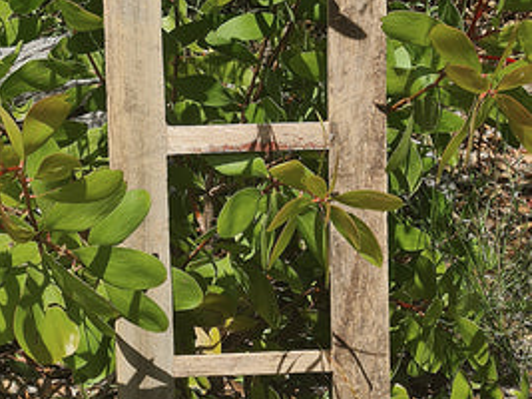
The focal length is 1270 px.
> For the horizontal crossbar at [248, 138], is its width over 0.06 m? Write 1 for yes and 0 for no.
0
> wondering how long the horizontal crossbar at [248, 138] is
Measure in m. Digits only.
0.16
